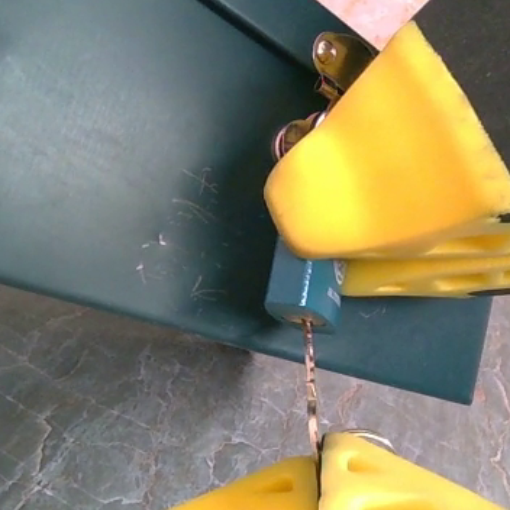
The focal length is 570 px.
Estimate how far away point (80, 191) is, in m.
0.095
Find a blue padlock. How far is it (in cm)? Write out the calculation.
Pixel: (299, 294)
Opposite edges: (270, 278), (339, 292)
Size in the image = √((339 − 270)² + (292 − 278)²) = 70 px
Actual size ≈ 1.3 cm
Depth = focal length × actual size / size in the image = 570 × 1.3 / 70 = 10.6 cm
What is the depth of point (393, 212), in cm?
8.8
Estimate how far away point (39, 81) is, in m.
0.091
